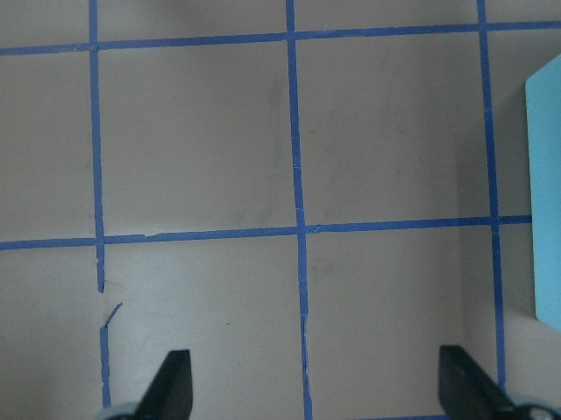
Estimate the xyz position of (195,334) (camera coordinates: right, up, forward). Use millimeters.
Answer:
(-110, -157, 497)

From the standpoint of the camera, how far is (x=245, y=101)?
49.8 centimetres

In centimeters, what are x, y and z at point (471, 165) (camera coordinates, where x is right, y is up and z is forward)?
(22.9, 5.1, 50.0)

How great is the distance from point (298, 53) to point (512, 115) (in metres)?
0.28

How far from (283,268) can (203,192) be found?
0.14 meters

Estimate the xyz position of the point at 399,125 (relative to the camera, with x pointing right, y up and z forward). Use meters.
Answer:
(0.140, 0.101, 0.499)

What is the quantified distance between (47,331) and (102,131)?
0.26 meters

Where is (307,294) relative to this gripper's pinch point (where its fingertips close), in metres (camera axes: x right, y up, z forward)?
(0.015, -0.047, 0.338)

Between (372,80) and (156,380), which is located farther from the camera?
(372,80)

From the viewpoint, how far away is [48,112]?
0.50 meters

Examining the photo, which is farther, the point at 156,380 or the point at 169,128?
the point at 169,128

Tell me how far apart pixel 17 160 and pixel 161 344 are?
288mm

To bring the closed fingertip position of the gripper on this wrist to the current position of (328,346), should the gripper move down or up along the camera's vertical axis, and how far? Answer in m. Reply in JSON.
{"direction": "down", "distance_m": 0.111}

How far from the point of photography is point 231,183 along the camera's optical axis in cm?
49.8

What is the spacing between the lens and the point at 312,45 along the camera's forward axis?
19.65 inches

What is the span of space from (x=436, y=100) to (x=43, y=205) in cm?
50.1

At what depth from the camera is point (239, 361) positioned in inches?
19.55

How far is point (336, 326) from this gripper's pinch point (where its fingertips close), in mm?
353

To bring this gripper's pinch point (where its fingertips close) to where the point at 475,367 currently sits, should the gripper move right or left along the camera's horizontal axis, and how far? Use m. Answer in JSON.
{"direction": "right", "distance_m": 0.049}

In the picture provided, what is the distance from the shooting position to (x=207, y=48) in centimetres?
49.8

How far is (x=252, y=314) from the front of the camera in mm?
497

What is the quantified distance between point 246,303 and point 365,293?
14.7cm

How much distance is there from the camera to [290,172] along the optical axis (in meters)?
0.50

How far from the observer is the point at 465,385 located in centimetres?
12.4
